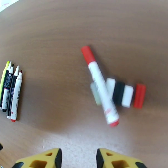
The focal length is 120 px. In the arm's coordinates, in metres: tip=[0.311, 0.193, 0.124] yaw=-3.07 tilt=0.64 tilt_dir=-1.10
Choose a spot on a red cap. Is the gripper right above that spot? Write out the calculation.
Red cap: pixel (139, 96)
Where the gripper would land: (101, 126)
Gap right in the picture ≈ 0.066 m
Gap up in the picture ≈ 0.050 m
Picture right, in the arm's axes = (cos(yaw), sin(yaw)) = (cos(-3.07), sin(-3.07)) = (-0.997, -0.072)
Picture up, in the arm's axes = (-sin(yaw), cos(yaw)) = (0.072, -0.997)
Move = gap right · picture right + gap up · picture up = 0.066 · (-0.997, -0.072) + 0.050 · (0.072, -0.997) = (-0.062, -0.055) m
New position = tip + move = (0.311, 0.193) + (-0.062, -0.055) = (0.249, 0.138) m
Distance to move = √((-0.062)² + (-0.055)²) = 0.083 m
Lined up (within 0.02 m)? 0.083 ≥ 0.02, so no
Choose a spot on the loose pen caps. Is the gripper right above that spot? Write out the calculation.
Loose pen caps: pixel (118, 92)
Where the gripper would land: (101, 126)
Gap right in the picture ≈ 0.031 m
Gap up in the picture ≈ 0.057 m
Picture right, in the arm's axes = (cos(yaw), sin(yaw)) = (cos(-3.07), sin(-3.07)) = (-0.997, -0.072)
Picture up, in the arm's axes = (-sin(yaw), cos(yaw)) = (0.072, -0.997)
Move = gap right · picture right + gap up · picture up = 0.031 · (-0.997, -0.072) + 0.057 · (0.072, -0.997) = (-0.027, -0.059) m
New position = tip + move = (0.311, 0.193) + (-0.027, -0.059) = (0.284, 0.134) m
Distance to move = √((-0.027)² + (-0.059)²) = 0.065 m
Lined up (within 0.02 m)? 0.065 ≥ 0.02, so no
